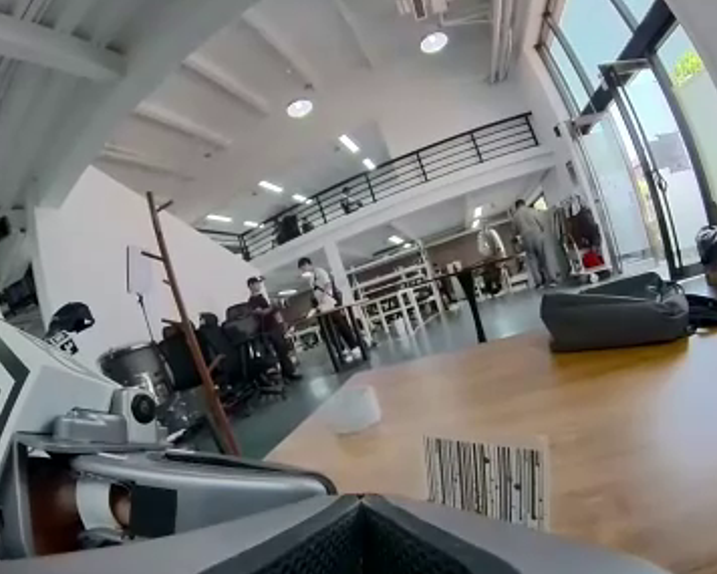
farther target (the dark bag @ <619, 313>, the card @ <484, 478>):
The dark bag.
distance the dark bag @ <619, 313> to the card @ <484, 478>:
57 centimetres.
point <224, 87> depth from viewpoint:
482 centimetres.
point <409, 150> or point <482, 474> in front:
Point <482, 474>.
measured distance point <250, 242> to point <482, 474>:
683 centimetres.
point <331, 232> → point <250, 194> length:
193 centimetres.
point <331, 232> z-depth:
619 centimetres.
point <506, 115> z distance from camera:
569 centimetres.
